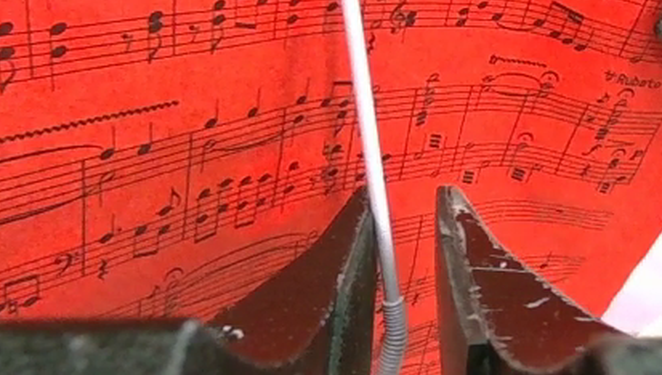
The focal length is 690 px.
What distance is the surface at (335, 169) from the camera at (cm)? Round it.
15 centimetres
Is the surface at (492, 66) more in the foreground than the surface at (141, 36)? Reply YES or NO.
NO
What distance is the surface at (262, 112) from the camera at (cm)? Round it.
13 centimetres
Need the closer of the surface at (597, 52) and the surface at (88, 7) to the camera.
the surface at (88, 7)
